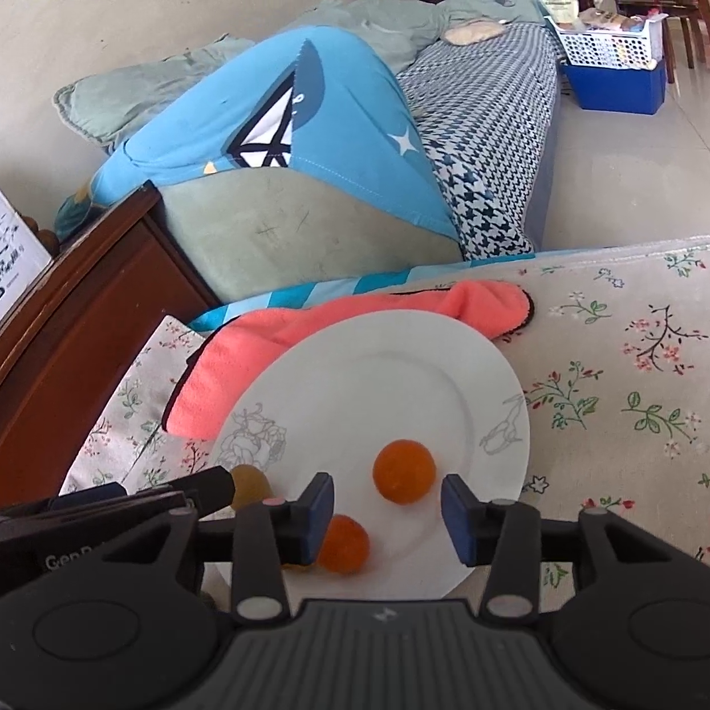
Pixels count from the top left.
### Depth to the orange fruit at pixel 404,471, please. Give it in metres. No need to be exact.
about 0.20 m

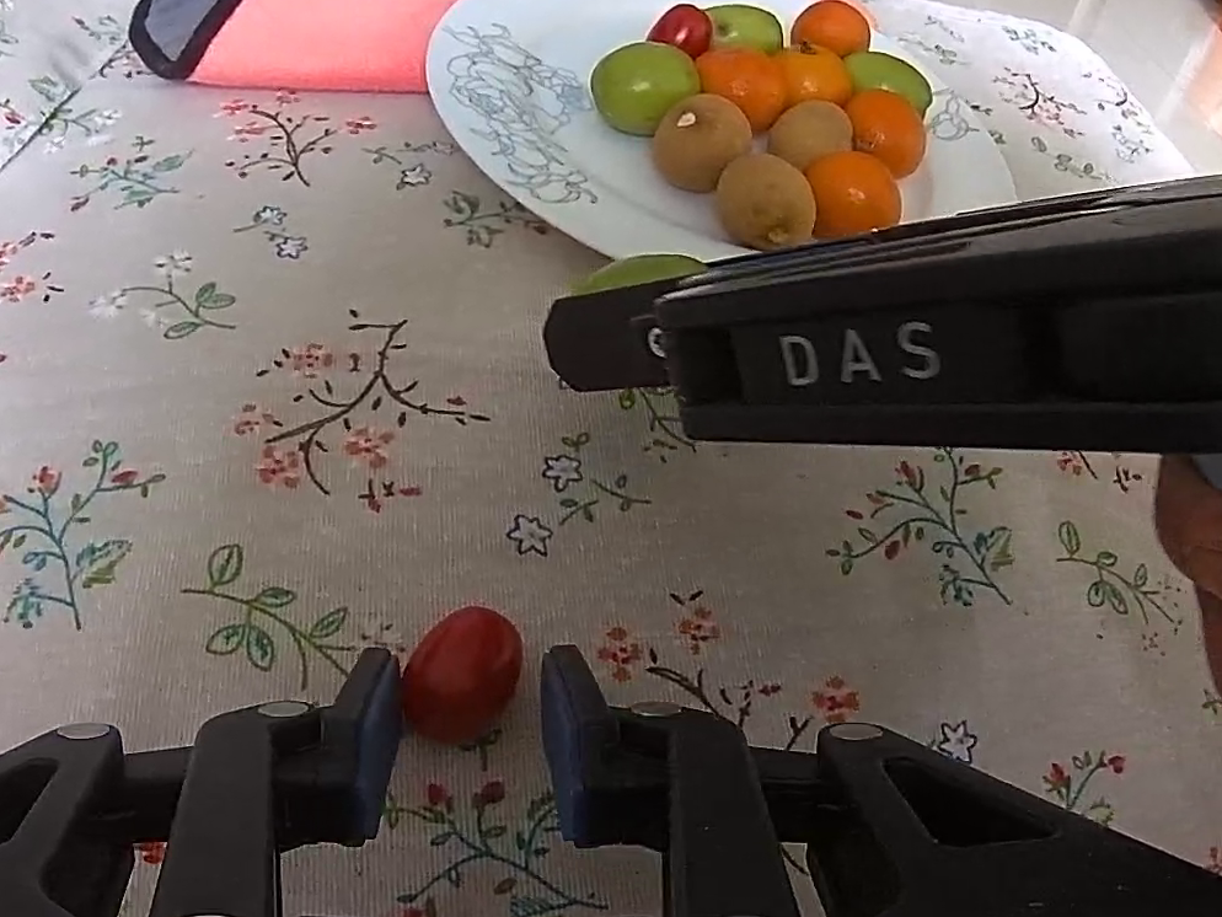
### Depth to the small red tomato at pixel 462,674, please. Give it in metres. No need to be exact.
about 0.16 m

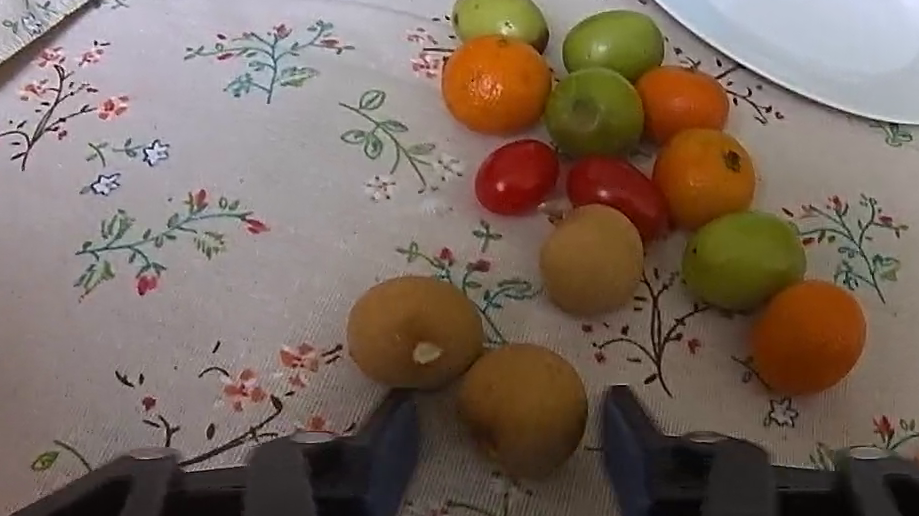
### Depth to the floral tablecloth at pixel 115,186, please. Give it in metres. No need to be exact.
about 0.20 m

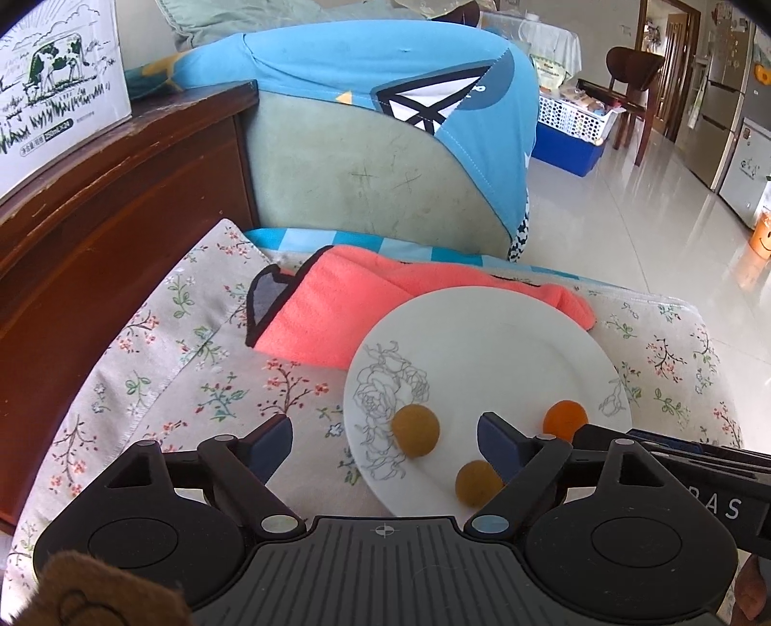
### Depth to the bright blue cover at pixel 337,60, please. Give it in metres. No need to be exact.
about 0.27 m

